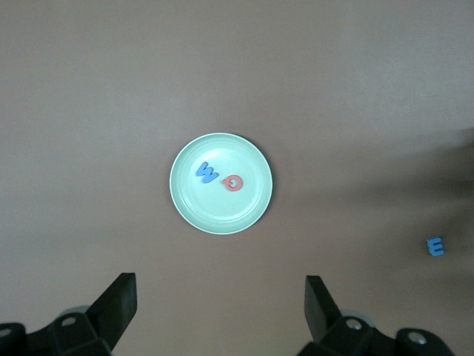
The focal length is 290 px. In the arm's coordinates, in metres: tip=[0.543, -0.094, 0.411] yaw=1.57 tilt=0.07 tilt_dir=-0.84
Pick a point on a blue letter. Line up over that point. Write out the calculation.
Blue letter: at (207, 173)
Spot straight below the gripper: (245, 184)
Gap right in the picture ≈ -0.074 m
Gap up in the picture ≈ 0.024 m
Picture right, in the arm's axes = (cos(yaw), sin(yaw)) = (cos(1.57), sin(1.57)) = (0.001, 1.000)
Picture up, in the arm's axes = (-sin(yaw), cos(yaw)) = (-1.000, 0.001)
Move = gap right * picture right + gap up * picture up = -0.074 * (0.001, 1.000) + 0.024 * (-1.000, 0.001) = (-0.024, -0.074) m
Target = tip + move = (0.543, -0.094) + (-0.024, -0.074) = (0.519, -0.168) m
Length of the move = sqrt((-0.024)^2 + (-0.074)^2) = 0.078 m
Lined up before the move (within 0.02 m)? 0.078 >= 0.02, so no
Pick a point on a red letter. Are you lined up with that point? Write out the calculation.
Red letter: at (232, 184)
Spot straight below the gripper: (245, 184)
Gap right in the picture ≈ -0.025 m
Gap up in the picture ≈ 0.001 m
Picture right, in the arm's axes = (cos(yaw), sin(yaw)) = (cos(1.57), sin(1.57)) = (0.001, 1.000)
Picture up, in the arm's axes = (-sin(yaw), cos(yaw)) = (-1.000, 0.001)
Move = gap right * picture right + gap up * picture up = -0.025 * (0.001, 1.000) + 0.001 * (-1.000, 0.001) = (-0.001, -0.025) m
Target = tip + move = (0.543, -0.094) + (-0.001, -0.025) = (0.542, -0.119) m
Length of the move = sqrt((-0.001)^2 + (-0.025)^2) = 0.025 m
Lined up (within 0.02 m)? 0.025 >= 0.02, so no
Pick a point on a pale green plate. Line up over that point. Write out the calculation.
Pale green plate: at (221, 211)
Spot straight below the gripper: (245, 184)
Gap right in the picture ≈ -0.048 m
Gap up in the picture ≈ -0.054 m
Picture right, in the arm's axes = (cos(yaw), sin(yaw)) = (cos(1.57), sin(1.57)) = (0.001, 1.000)
Picture up, in the arm's axes = (-sin(yaw), cos(yaw)) = (-1.000, 0.001)
Move = gap right * picture right + gap up * picture up = -0.048 * (0.001, 1.000) + (-0.054) * (-1.000, 0.001) = (0.054, -0.048) m
Target = tip + move = (0.543, -0.094) + (0.054, -0.048) = (0.597, -0.142) m
Length of the move = sqrt(0.054^2 + (-0.048)^2) = 0.072 m
Lined up before the move (within 0.02 m)? 0.072 >= 0.02, so no
